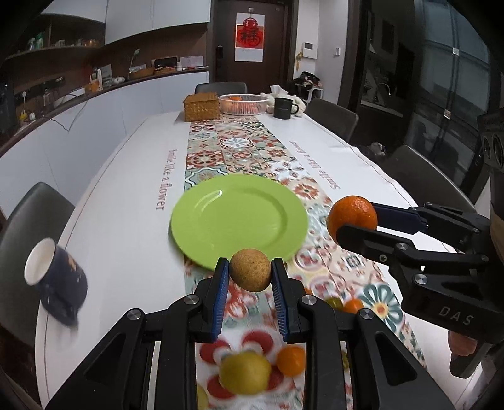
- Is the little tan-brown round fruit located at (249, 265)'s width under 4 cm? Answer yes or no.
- Yes
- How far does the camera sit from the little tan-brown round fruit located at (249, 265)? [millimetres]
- Approx. 110 mm
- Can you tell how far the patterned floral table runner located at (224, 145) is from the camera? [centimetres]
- Approx. 55.6 cm
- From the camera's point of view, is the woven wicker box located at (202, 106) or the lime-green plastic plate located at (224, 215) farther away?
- The woven wicker box
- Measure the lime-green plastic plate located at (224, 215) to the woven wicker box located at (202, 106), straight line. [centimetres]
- Approx. 64.0 cm
